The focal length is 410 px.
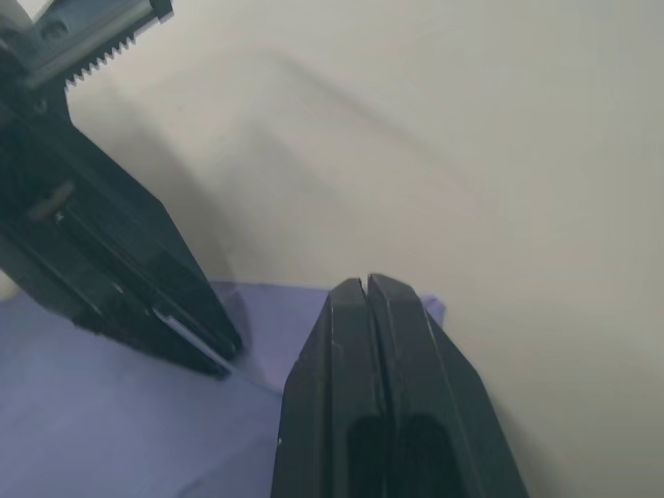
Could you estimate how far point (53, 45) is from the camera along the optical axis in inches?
3.78

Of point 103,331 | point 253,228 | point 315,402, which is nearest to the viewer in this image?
point 315,402

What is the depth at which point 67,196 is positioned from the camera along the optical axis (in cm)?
9.7

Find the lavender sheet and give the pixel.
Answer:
(93, 416)

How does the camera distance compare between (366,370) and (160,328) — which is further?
(160,328)

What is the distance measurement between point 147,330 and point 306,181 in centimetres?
7.2

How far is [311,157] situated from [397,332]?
0.093m

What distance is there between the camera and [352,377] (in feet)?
0.204

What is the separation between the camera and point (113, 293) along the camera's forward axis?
9.2 centimetres

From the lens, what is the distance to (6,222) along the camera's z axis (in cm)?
9.1

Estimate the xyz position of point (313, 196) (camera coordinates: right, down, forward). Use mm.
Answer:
(-6, -17, 136)

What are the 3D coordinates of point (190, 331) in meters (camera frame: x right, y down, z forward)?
(-0.034, 0.020, 0.097)

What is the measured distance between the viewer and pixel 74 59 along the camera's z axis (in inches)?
3.83

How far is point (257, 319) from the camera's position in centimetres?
11.1

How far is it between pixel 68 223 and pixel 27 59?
40 millimetres

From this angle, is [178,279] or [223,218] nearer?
[178,279]

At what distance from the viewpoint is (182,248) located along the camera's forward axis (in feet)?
0.330
